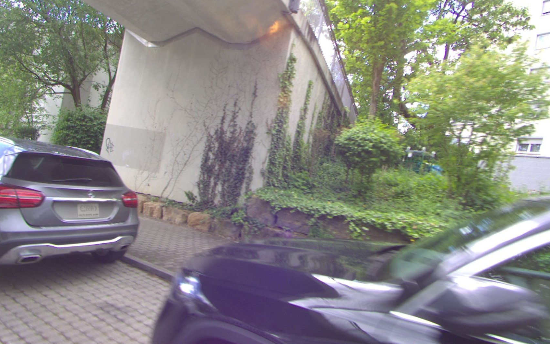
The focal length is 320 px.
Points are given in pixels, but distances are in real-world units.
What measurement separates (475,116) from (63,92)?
762 inches

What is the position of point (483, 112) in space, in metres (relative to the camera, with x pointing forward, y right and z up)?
(5.72, 3.70, 1.01)

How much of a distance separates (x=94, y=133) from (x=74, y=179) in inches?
329

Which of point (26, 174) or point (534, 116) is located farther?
point (534, 116)

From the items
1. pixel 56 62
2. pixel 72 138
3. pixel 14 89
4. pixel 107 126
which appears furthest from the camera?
pixel 14 89

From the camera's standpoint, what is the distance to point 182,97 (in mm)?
8842

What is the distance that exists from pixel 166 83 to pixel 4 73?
10786 millimetres

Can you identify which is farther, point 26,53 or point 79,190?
point 26,53

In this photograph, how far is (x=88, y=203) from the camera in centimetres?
350

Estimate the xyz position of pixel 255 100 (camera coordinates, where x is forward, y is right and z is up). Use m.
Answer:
(7.98, -0.48, 1.71)

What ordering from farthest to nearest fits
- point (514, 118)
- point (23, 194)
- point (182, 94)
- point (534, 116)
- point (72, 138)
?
point (72, 138)
point (182, 94)
point (534, 116)
point (514, 118)
point (23, 194)

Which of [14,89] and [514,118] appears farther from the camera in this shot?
[14,89]

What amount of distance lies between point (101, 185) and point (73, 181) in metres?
0.32

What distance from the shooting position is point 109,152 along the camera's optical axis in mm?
9836

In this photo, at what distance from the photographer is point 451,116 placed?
6.57 metres

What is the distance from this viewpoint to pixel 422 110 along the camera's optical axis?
20.8 ft

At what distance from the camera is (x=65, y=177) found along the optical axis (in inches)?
146

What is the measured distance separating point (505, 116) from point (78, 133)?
12.1 metres

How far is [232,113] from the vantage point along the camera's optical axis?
8.19 m

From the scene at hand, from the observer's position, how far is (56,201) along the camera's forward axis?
10.7ft

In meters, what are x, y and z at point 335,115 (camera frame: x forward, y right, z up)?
(12.40, 2.34, 2.11)

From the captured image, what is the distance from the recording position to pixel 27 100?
14.3 m

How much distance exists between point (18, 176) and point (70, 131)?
928 centimetres
